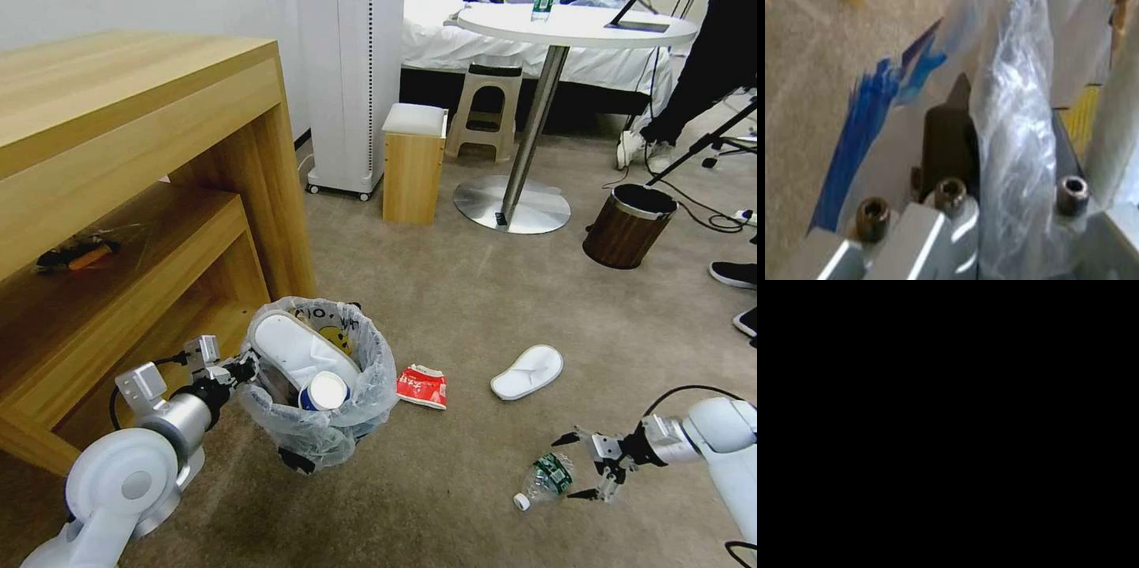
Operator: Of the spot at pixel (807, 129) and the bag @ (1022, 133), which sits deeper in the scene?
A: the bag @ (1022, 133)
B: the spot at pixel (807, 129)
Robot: B
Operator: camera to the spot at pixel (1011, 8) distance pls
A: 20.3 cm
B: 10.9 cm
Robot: B
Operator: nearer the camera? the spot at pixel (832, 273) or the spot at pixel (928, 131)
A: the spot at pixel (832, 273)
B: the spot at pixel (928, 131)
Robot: A
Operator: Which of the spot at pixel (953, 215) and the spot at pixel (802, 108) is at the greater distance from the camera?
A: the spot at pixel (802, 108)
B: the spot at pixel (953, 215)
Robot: A
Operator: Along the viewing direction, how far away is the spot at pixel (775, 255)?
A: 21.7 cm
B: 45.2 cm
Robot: B
